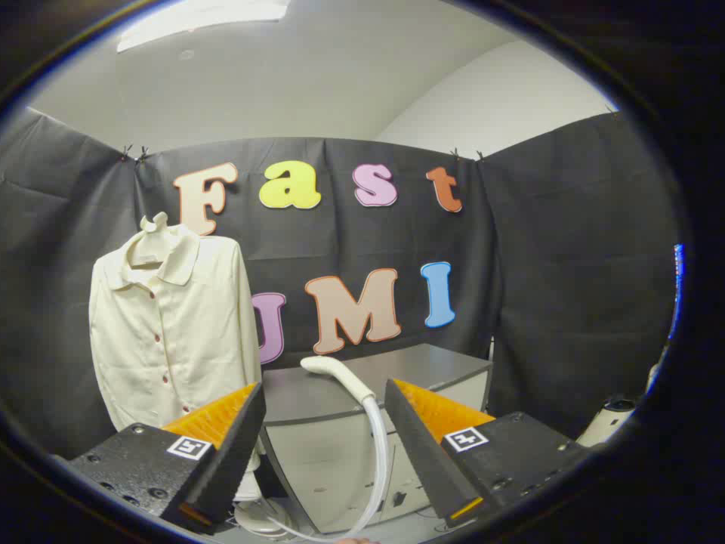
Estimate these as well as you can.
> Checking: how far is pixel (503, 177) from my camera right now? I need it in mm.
980 mm
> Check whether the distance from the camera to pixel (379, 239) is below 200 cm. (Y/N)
Y
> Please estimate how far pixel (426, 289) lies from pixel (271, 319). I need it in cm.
61.9 cm
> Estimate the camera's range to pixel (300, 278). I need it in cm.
83.2 cm
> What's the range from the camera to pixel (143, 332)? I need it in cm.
32.5 cm
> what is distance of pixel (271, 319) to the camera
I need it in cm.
79.0 cm
